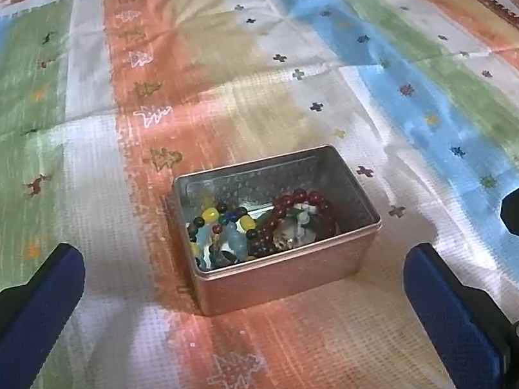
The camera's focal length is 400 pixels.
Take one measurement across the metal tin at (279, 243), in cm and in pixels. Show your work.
True span ≈ 11.3 cm
Edge pixels: (257, 160), (293, 295)
Span in pixels = √((293 - 257)² + (295 - 160)²) = 140 px
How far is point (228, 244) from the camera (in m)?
0.328
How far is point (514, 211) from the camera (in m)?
0.117
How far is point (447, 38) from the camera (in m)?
0.623
